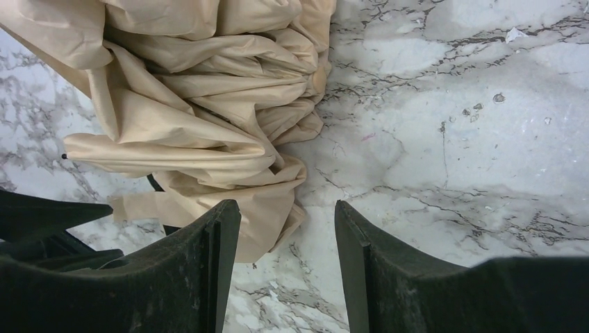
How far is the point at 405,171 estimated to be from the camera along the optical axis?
0.697ft

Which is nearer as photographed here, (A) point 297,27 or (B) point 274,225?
(A) point 297,27

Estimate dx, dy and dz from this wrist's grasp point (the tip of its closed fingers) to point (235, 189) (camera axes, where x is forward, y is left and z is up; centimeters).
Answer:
(6.7, 3.8, 0.4)

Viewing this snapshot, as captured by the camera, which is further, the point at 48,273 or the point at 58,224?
the point at 58,224

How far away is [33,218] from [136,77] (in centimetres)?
16.1

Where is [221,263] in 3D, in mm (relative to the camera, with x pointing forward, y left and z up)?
(115, 28, -37)

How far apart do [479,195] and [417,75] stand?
89 mm

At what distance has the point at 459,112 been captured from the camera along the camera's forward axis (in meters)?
0.19

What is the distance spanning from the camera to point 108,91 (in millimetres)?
153

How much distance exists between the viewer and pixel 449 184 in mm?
200

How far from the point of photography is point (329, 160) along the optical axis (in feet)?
0.78

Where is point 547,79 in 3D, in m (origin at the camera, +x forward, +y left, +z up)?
(0.173, -0.146, 0.052)

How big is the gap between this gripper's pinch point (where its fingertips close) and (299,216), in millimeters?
99

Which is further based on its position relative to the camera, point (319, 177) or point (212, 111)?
point (319, 177)

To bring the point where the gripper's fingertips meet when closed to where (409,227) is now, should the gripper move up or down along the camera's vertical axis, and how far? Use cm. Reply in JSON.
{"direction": "down", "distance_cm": 2.3}

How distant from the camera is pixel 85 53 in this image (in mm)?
126

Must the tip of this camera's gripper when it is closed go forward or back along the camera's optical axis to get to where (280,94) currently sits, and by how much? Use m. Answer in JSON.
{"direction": "forward", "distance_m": 0.041}

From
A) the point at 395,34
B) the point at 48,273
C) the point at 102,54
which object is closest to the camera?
the point at 48,273

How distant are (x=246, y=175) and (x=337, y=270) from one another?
11.3 cm

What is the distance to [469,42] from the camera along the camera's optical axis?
18.9 cm

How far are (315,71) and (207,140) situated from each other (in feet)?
0.27

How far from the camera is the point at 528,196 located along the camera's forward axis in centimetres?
18.1

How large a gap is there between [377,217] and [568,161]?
117 mm

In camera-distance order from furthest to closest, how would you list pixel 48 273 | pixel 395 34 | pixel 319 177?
pixel 319 177 → pixel 395 34 → pixel 48 273

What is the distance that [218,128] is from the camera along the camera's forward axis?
6.60 inches

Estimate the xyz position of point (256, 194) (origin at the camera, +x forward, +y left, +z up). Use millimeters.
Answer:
(209, 27, -18)

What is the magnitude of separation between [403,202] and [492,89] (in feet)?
0.30
